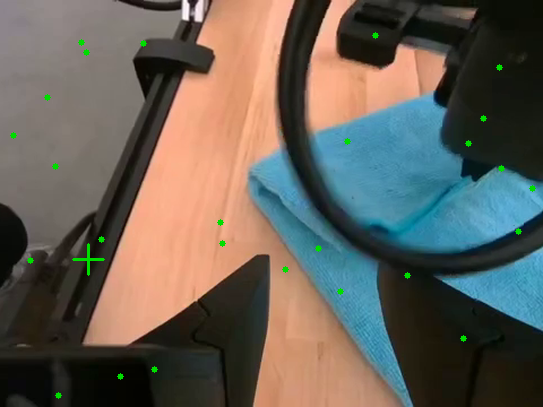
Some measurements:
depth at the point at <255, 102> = 289 mm.
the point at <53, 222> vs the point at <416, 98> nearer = The point at <53, 222>.
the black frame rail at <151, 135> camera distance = 267 mm.
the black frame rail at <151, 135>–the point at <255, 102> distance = 82 mm.
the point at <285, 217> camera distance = 232 mm.
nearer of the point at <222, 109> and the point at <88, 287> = The point at <88, 287>.
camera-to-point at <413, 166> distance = 259 mm.
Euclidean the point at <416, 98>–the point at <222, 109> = 160 mm.
